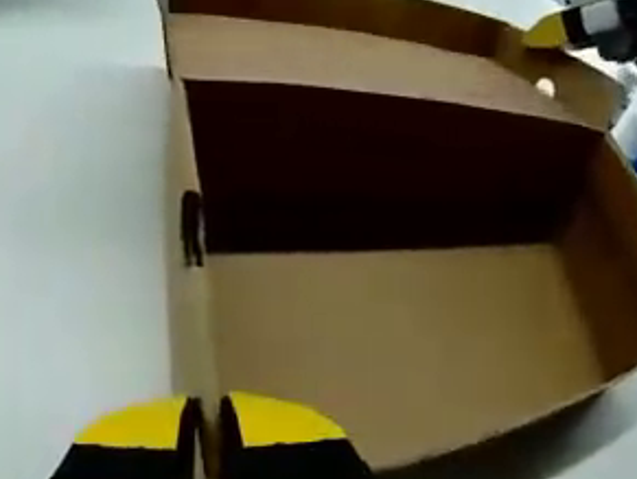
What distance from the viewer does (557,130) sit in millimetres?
253

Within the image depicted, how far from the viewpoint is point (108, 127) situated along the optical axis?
0.268m

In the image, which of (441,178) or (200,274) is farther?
(441,178)

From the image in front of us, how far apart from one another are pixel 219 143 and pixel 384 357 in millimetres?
125

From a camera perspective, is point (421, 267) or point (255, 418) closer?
point (255, 418)

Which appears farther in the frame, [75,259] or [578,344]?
[578,344]

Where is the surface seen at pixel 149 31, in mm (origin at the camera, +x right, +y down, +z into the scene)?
(-139, -178, 348)

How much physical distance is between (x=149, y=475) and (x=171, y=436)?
0.047 feet

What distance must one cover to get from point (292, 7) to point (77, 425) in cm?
29.2

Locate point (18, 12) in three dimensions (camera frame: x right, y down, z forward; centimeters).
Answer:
(-26.5, -20.7, 31.8)

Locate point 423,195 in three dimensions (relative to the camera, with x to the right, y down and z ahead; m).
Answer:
(0.061, -0.024, 0.263)

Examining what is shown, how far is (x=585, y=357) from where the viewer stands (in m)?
0.254

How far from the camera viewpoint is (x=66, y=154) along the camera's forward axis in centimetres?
24.5

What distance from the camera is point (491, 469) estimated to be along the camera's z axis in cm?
21.6

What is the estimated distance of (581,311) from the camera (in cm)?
27.5

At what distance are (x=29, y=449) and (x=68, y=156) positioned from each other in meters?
0.173

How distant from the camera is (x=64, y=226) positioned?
0.218m

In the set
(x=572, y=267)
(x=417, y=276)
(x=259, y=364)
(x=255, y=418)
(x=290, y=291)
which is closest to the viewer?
(x=255, y=418)

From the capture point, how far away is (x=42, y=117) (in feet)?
0.838

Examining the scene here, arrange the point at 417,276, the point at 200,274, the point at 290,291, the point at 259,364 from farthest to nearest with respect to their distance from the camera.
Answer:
the point at 417,276, the point at 290,291, the point at 259,364, the point at 200,274

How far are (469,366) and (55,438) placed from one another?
0.198 meters

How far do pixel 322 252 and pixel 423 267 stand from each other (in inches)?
2.40

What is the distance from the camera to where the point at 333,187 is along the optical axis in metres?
0.234
